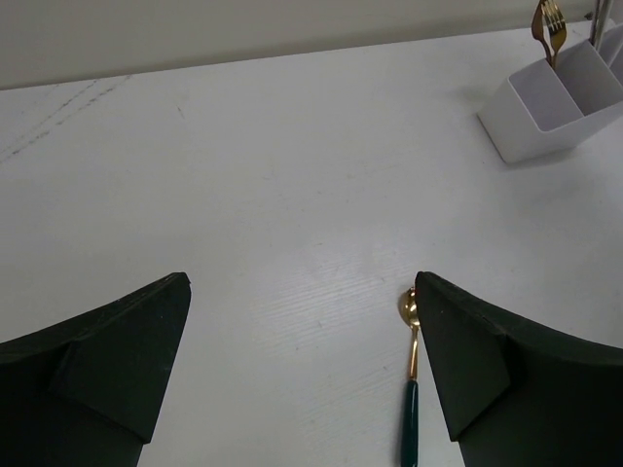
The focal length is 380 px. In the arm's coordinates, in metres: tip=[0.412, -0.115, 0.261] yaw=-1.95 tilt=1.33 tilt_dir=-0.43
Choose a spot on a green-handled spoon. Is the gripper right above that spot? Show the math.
Green-handled spoon: at (407, 301)
Spot straight below the gripper: (262, 360)
Error right in the picture ≈ 0.154 m
Error up in the picture ≈ 0.064 m
Picture right, in the arm's axes = (cos(yaw), sin(yaw)) = (cos(-1.95), sin(-1.95)) = (-0.370, -0.929)
Picture up, in the arm's axes = (-sin(yaw), cos(yaw)) = (0.929, -0.370)
Move = error right · picture right + error up · picture up = 0.154 · (-0.370, -0.929) + 0.064 · (0.929, -0.370) = (0.002, -0.167) m
Goal = tip + move = (0.412, -0.115) + (0.002, -0.167) = (0.414, -0.282) m
Length of the move = √(0.002² + (-0.167)²) = 0.167 m
Lined up (within 0.02 m)? 0.167 ≥ 0.02, so no
